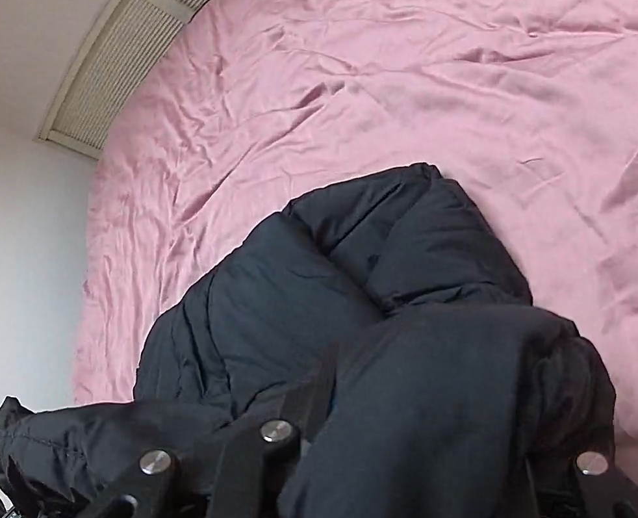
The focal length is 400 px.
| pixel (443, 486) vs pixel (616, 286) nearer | Pixel (443, 486) |
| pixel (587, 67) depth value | 261 mm |
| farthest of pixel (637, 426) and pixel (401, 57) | Pixel (401, 57) |
